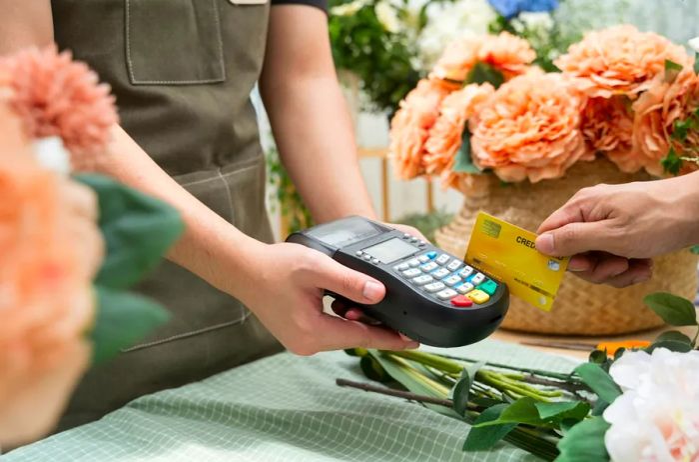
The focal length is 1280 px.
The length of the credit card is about 82 millimeters.
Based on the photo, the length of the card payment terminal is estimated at 161 millimeters.
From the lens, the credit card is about 998 millimeters away.
